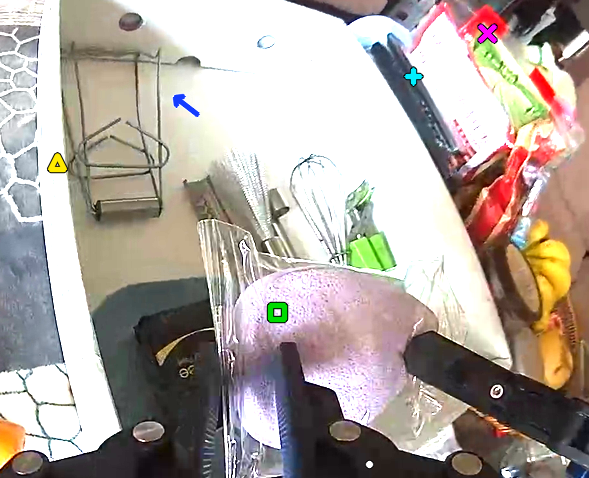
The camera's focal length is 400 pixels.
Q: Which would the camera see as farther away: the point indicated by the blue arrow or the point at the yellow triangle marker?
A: The point indicated by the blue arrow
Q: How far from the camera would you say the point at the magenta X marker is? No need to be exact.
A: About 19in
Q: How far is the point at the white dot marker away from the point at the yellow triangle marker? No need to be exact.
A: About 7in
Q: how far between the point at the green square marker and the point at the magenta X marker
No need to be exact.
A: About 23in
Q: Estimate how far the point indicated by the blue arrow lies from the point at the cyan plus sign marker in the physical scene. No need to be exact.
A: About 10in
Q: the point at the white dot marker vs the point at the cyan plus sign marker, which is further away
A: The point at the cyan plus sign marker
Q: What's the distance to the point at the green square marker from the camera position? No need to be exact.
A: About 5in
